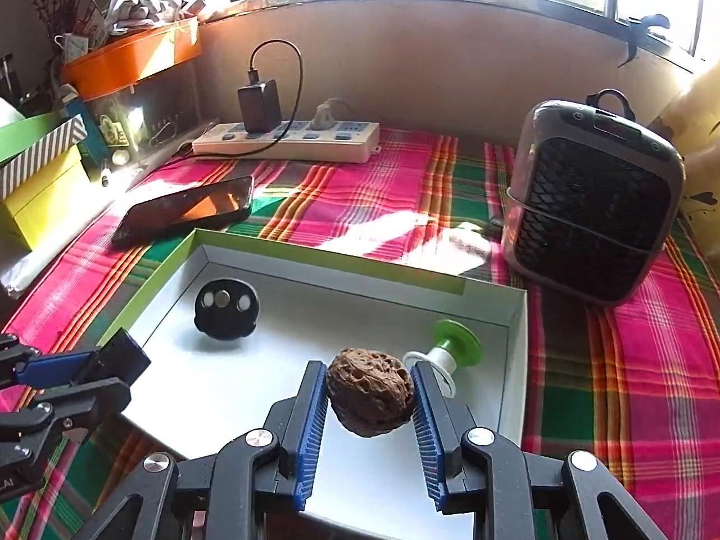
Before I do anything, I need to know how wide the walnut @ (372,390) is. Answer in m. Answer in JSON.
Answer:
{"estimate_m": 0.027}
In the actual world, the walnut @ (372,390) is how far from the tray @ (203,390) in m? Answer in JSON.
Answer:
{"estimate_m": 0.139}
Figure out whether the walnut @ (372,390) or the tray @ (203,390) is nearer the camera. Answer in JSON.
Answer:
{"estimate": "walnut"}
